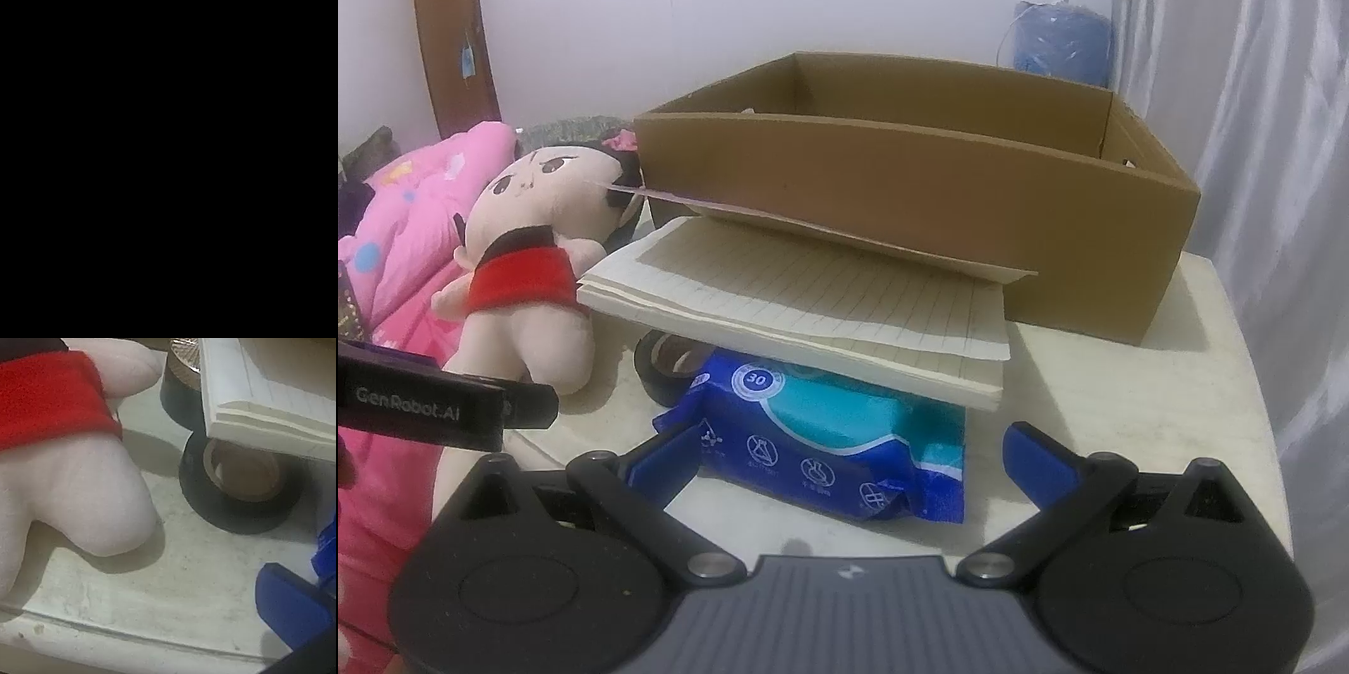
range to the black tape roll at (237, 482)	9 inches
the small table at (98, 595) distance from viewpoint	8 inches
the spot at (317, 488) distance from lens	10 inches
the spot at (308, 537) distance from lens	9 inches
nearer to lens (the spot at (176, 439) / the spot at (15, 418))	The spot at (15, 418)
